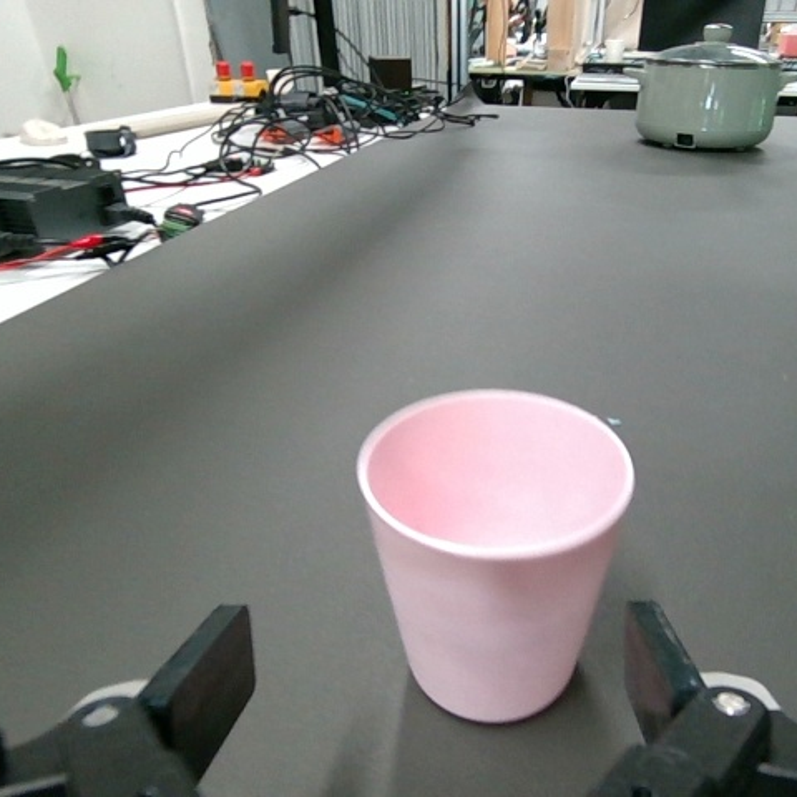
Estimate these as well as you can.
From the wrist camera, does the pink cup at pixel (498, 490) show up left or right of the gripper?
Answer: right
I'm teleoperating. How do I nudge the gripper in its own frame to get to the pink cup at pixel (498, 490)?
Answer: 16 mm right, 27 mm up, 63 mm forward
